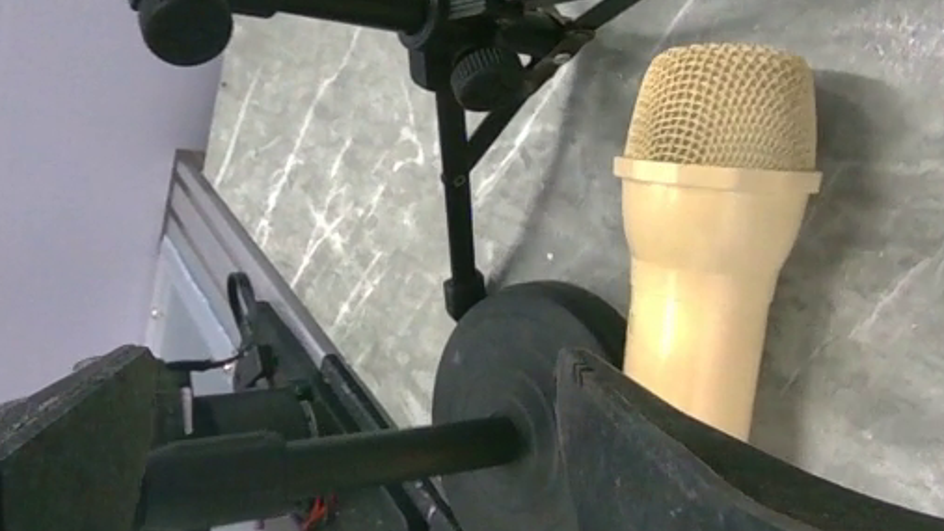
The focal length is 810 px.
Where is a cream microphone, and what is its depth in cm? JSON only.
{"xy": [715, 166], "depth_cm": 19.0}
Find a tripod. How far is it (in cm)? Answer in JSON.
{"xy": [486, 32], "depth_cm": 23.1}
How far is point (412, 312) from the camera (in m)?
0.37
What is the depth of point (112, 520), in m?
0.12
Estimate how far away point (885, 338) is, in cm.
19.7
